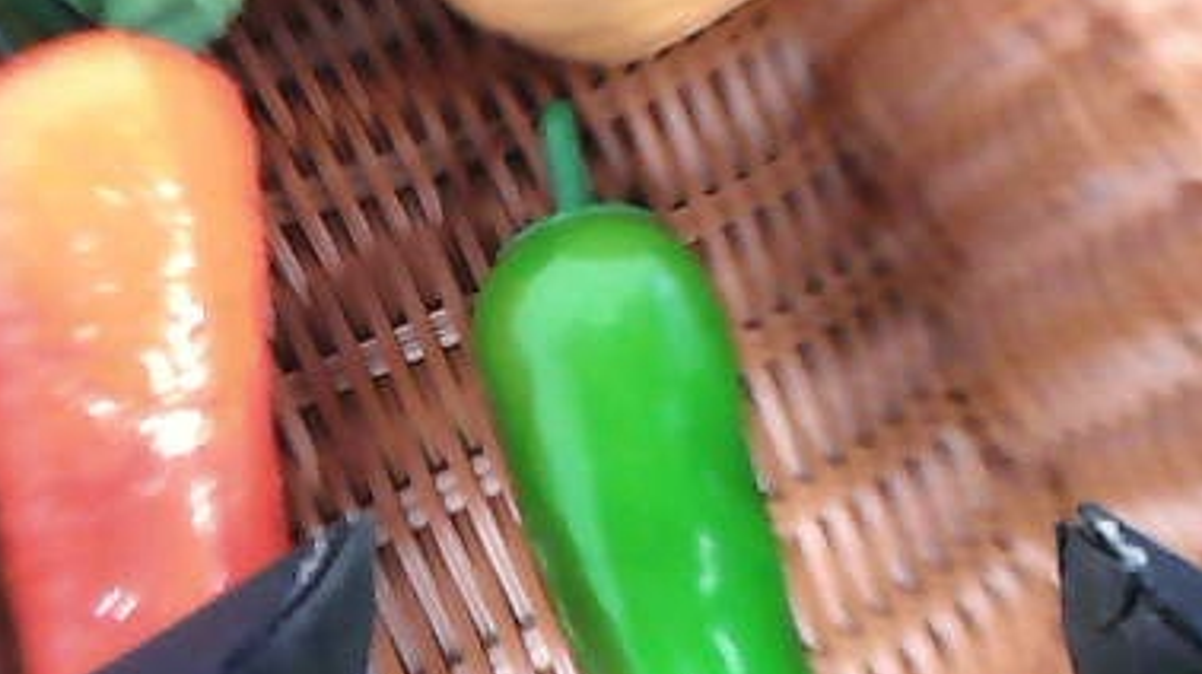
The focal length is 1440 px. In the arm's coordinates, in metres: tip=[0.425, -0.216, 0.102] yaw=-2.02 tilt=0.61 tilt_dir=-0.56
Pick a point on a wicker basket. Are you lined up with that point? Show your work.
Wicker basket: pixel (1082, 205)
Spot straight below the gripper: (695, 579)
Gap right in the picture ≈ 0.051 m
Gap up in the picture ≈ 0.048 m
Picture right, in the arm's axes = (cos(yaw), sin(yaw)) = (cos(-2.02), sin(-2.02)) = (-0.434, -0.901)
Picture up, in the arm's axes = (-sin(yaw), cos(yaw)) = (0.901, -0.434)
Move = gap right × picture right + gap up × picture up = 0.051 × (-0.434, -0.901) + 0.048 × (0.901, -0.434) = (0.021, -0.067) m
Goal = tip + move = (0.425, -0.216) + (0.021, -0.067) = (0.446, -0.283) m
Length of the move = √(0.021² + (-0.067)²) = 0.070 m
Lined up (within 0.02 m)? 0.070 ≥ 0.02, so no
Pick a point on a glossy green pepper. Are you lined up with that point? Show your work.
Glossy green pepper: pixel (656, 586)
Spot straight below the gripper: (695, 579)
Gap right in the picture ≈ -0.004 m
Gap up in the picture ≈ 0.000 m
Picture right, in the arm's axes = (cos(yaw), sin(yaw)) = (cos(-2.02), sin(-2.02)) = (-0.434, -0.901)
Picture up, in the arm's axes = (-sin(yaw), cos(yaw)) = (0.901, -0.434)
Move = gap right × picture right + gap up × picture up = -0.004 × (-0.434, -0.901) + 0.000 × (0.901, -0.434) = (0.002, 0.004) m
Goal = tip + move = (0.425, -0.216) + (0.002, 0.004) = (0.427, -0.212) m
Length of the move = √(0.002² + 0.004²) = 0.004 m
Lined up (within 0.02 m)? 0.004 < 0.02, so yes
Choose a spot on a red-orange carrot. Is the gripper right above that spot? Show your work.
Red-orange carrot: pixel (100, 300)
Spot straight below the gripper: (695, 579)
Gap right in the picture ≈ -0.071 m
Gap up in the picture ≈ 0.034 m
Picture right, in the arm's axes = (cos(yaw), sin(yaw)) = (cos(-2.02), sin(-2.02)) = (-0.434, -0.901)
Picture up, in the arm's axes = (-sin(yaw), cos(yaw)) = (0.901, -0.434)
Move = gap right × picture right + gap up × picture up = -0.071 × (-0.434, -0.901) + 0.034 × (0.901, -0.434) = (0.061, 0.049) m
Goal = tip + move = (0.425, -0.216) + (0.061, 0.049) = (0.486, -0.167) m
Length of the move = √(0.061² + 0.049²) = 0.078 m
Lined up (within 0.02 m)? 0.078 ≥ 0.02, so no
